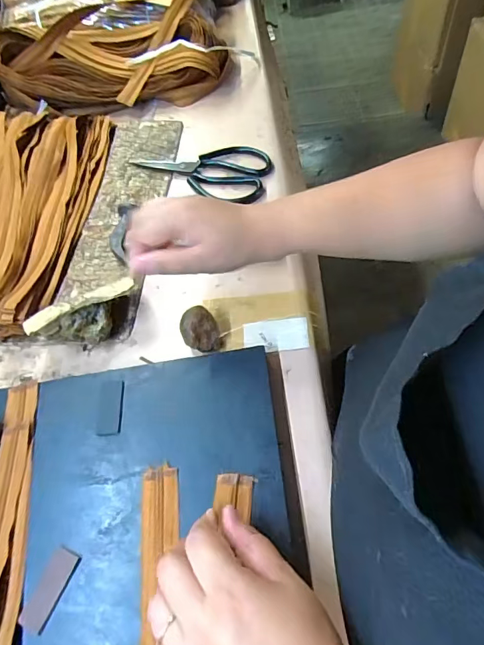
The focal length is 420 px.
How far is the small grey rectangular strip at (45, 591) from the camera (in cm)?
31.5
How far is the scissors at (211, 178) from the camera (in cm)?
61.1
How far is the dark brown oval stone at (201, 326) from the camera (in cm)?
44.0
